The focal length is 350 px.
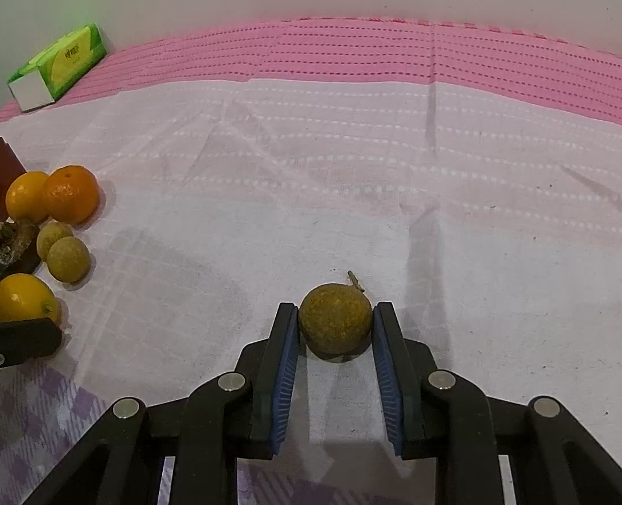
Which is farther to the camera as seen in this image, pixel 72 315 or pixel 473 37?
pixel 473 37

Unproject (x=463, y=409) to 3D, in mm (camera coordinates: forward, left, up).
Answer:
(67, -33, -35)

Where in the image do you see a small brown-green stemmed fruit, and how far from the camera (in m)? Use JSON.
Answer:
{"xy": [335, 328], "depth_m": 0.114}

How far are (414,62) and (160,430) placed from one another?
293 millimetres

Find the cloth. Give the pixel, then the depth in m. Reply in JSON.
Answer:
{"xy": [452, 77], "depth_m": 0.234}

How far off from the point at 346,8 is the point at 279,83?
16.1 centimetres

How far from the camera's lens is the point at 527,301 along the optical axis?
12.5cm

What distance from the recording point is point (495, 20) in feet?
0.920

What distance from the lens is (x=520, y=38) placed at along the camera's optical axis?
264mm

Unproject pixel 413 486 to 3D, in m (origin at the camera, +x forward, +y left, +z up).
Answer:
(0.094, -0.032, -0.078)

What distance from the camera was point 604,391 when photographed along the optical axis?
94mm

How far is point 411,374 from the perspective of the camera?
8.3cm

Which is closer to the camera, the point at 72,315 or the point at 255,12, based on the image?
the point at 72,315

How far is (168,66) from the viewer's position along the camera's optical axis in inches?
12.67

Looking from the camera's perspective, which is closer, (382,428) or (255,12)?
(382,428)

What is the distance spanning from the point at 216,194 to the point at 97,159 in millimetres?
130

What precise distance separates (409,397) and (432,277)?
0.240 ft

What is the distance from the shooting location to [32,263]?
16.9 centimetres

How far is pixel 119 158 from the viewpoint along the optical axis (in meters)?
0.226
